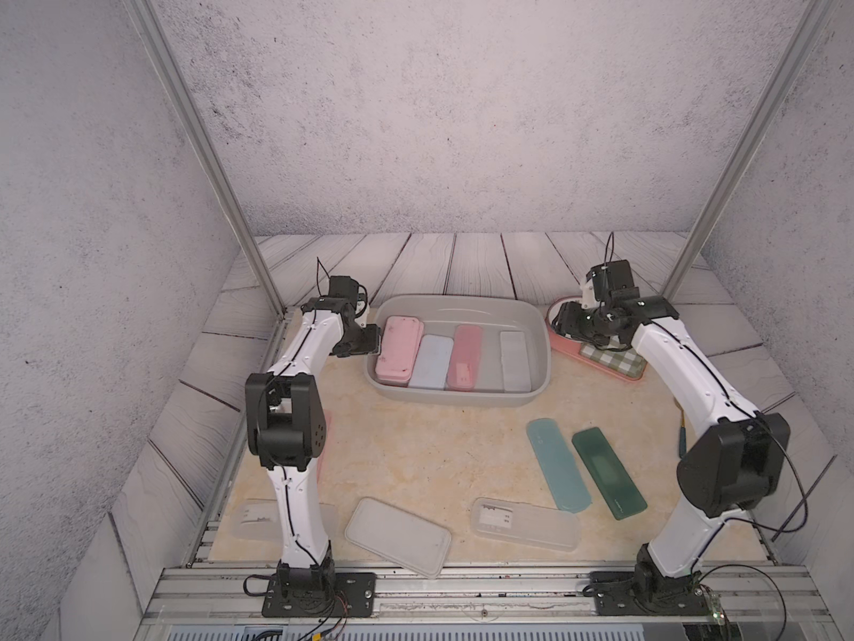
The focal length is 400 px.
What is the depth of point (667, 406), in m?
1.01
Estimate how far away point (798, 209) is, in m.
0.78
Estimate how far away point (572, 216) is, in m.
1.04
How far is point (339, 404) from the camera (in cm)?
103.2
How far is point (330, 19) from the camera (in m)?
0.74
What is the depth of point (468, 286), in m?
1.21
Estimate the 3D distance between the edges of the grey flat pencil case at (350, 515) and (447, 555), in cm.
20.9
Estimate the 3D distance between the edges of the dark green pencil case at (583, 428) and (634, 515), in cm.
20.3
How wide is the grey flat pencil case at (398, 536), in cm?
8.6
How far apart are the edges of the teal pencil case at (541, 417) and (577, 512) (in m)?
0.22
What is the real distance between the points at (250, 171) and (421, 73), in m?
0.46
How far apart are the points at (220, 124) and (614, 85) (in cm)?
82.9
